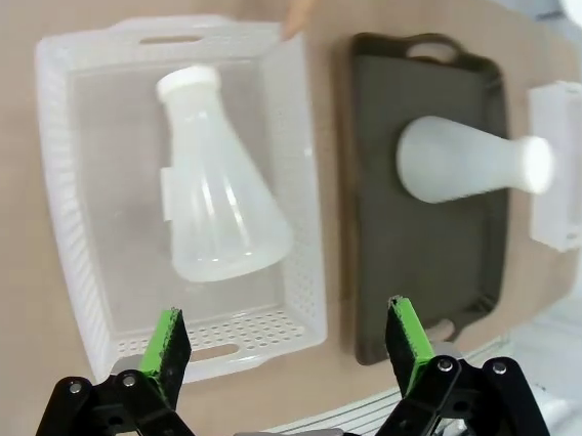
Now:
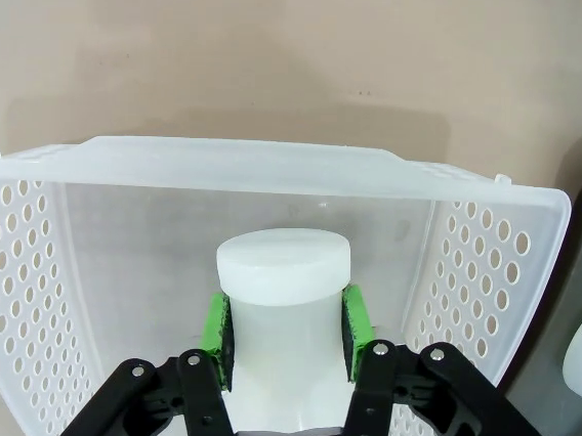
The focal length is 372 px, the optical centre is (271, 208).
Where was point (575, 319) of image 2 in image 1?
[392, 145]
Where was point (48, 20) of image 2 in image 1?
[65, 13]
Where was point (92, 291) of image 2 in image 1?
[86, 154]
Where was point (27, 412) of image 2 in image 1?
[58, 197]
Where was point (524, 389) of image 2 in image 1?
[382, 205]
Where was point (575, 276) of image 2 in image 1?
[372, 113]
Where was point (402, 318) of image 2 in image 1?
[263, 142]
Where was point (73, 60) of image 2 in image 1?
[79, 31]
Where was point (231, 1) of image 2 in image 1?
[151, 0]
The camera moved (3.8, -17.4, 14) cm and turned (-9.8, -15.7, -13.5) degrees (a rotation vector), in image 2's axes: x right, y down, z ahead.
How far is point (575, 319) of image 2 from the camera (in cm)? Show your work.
In image 1: (392, 145)
Lens distortion: too large to triangulate
Depth by eye ≈ 20.2 cm
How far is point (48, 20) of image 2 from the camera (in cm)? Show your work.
In image 1: (65, 13)
Lens distortion: too large to triangulate
Depth by eye ≈ 13.1 cm
